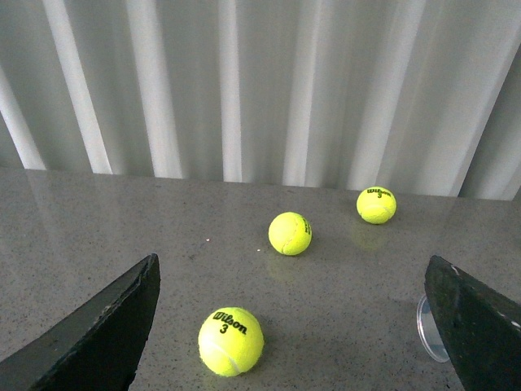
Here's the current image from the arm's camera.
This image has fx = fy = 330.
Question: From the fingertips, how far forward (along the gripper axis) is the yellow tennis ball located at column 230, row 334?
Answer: 138 mm

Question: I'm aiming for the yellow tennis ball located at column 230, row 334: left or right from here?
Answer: left

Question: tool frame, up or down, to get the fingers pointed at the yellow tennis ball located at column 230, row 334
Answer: down

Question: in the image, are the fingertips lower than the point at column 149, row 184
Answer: yes

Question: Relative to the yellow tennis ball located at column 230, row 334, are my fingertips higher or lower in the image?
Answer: higher

